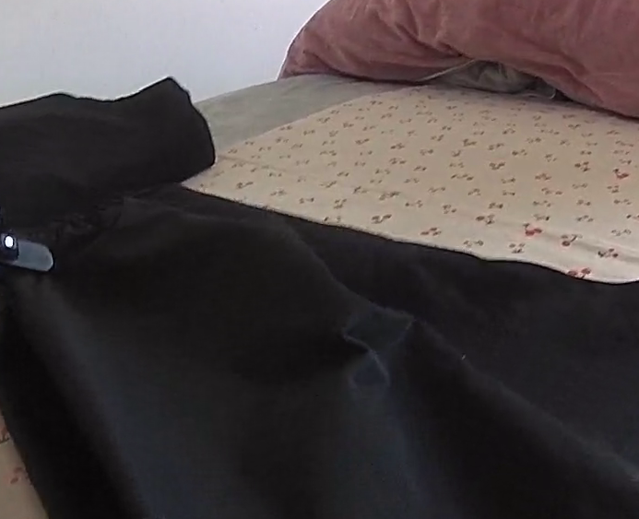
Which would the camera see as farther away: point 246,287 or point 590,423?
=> point 246,287
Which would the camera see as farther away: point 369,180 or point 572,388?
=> point 369,180
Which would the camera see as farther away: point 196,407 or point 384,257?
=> point 384,257
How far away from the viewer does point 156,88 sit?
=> around 0.688 m
